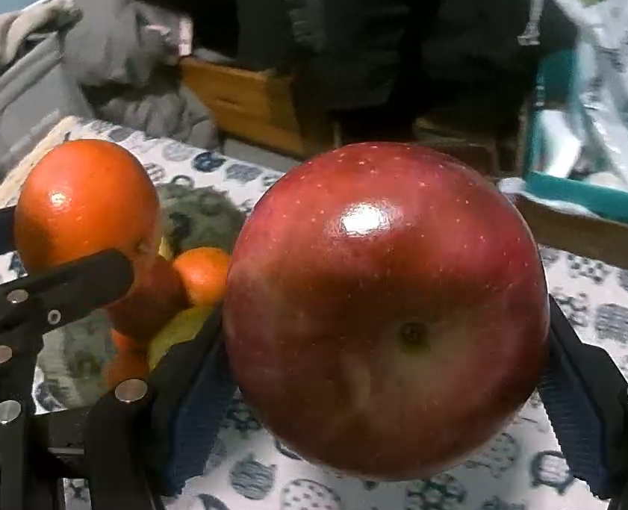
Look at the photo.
**Question:** which is deeper the surface at (594, 94) or the surface at (278, 425)
**Answer:** surface at (594, 94)

**Question:** ok so the big red apple near (384, 309) and the surface at (36, 269), which one is further away from the camera in this shot
**Answer:** surface at (36, 269)

**Question:** Find the depth of the surface at (101, 213). (in centimeters) Digits only.
**Answer:** 14.9

**Question:** the depth at the surface at (471, 429)? (in centimeters) Digits only.
**Answer:** 8.1

**Question:** Going by depth from the camera, is the surface at (575, 130) the nearer one relative to the surface at (241, 117)?
**Answer:** yes

**Question:** What is the direct line distance between the surface at (36, 269) and the big red apple near (384, 309)? (in centimeters) Digits only.
**Answer:** 13.7

**Question:** Estimate the distance that separates the surface at (241, 117) and the surface at (278, 425). (in centimeters) Digits only.
**Answer:** 97.9

